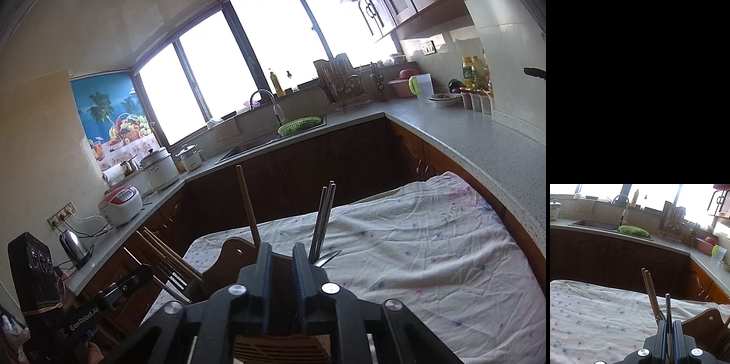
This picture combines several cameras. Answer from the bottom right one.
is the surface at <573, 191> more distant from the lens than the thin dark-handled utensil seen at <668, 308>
Yep.
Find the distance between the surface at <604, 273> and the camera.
1262mm.
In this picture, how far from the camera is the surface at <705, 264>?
983mm.
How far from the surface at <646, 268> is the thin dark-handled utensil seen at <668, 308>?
1126mm.
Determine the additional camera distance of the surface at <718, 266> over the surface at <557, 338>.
786mm.
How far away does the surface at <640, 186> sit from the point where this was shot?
1583mm.
